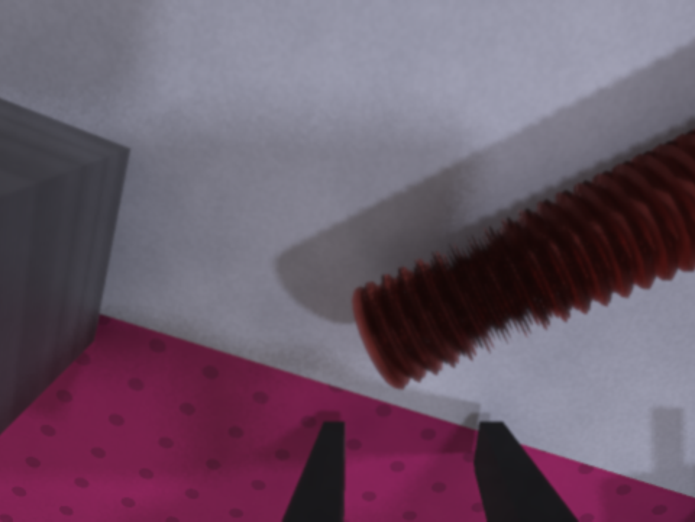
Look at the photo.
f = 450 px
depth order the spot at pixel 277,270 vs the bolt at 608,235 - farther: The spot at pixel 277,270
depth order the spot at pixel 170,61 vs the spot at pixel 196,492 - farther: The spot at pixel 196,492
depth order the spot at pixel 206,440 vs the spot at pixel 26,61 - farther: The spot at pixel 206,440
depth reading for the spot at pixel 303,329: 79 mm
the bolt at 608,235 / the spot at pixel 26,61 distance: 79 mm
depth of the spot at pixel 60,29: 62 mm
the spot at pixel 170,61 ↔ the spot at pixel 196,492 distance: 85 mm
